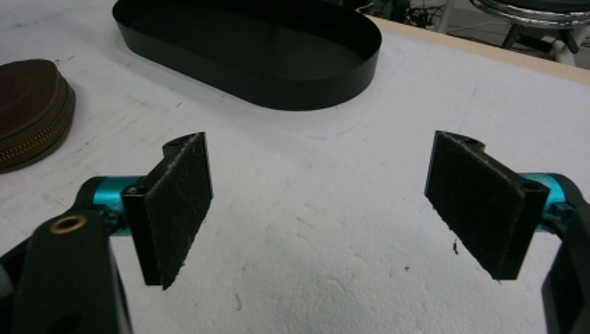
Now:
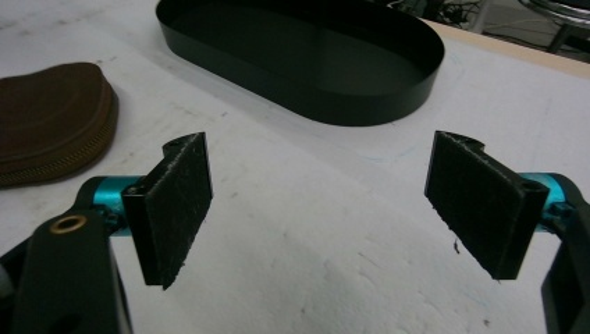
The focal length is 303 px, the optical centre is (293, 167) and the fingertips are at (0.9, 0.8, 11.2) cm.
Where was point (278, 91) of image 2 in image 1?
[230, 81]
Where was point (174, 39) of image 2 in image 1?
[133, 38]
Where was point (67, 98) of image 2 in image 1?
[20, 91]
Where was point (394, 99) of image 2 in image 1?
[334, 83]
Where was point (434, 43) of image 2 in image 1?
[374, 34]
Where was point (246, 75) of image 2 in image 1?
[200, 68]
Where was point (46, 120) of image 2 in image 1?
out of view
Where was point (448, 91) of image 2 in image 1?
[389, 77]
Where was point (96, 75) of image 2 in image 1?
[51, 71]
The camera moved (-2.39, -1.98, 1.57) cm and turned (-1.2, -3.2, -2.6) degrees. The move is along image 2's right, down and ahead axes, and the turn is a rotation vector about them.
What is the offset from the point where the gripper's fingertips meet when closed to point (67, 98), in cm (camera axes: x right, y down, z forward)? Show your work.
In image 1: (20, 91)
Lens distortion: small
Corrected for the turn = (20, 91) rotated by (1.2, 3.2, 2.6) degrees = (51, 76)
Parallax in y = 76 - 98 = -22 px
Pixels from centre = 76 - 167 = -91 px
Depth = (focal length * move down - pixels from centre * move ahead) / parallax = (303 * (-1.98) - (-91) * 1.57) / (-22) = (-599.94 - (-142.87)) / (-22) = -457.07 / (-22) = 20.8 cm
Right of the camera ~ -15.7 cm
Down from the camera ~ -4.9 cm
From the fingertips = (right, down, depth) - fingertips = (-15.7, -4.9, 20.8) - (0.9, 0.8, 11.2) = (-16.6, -5.7, 9.6) cm
Would the fingertips close on that exact spot? no
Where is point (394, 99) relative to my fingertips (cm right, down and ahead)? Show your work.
In image 1: (334, 83)
Lens distortion: small
Corrected for the turn = (334, 83) rotated by (1.2, 3.2, 2.6) degrees = (356, 78)
Parallax in x = 356 - 394 = -38 px
Pixels from centre = 356 - 293 = 63 px
Depth = (focal length * move right - pixels from centre * move ahead) / parallax = (303 * (-2.39) - 63 * 1.57) / (-38) = (-724.17 - 98.91) / (-38) = -823.08 / (-38) = 21.7 cm
Right of the camera = (x - centre x) * depth / focal length = (394 - 293) * 21.7 / 303 = 7.2 cm
Down from the camera = (y - centre y) * depth / focal length = (99 - 167) * 21.7 / 303 = -4.9 cm
From the fingertips = (right, down, depth) - fingertips = (7.2, -4.9, 21.7) - (0.9, 0.8, 11.2) = (6.3, -5.7, 10.5) cm
Would the fingertips close on that exact spot? no
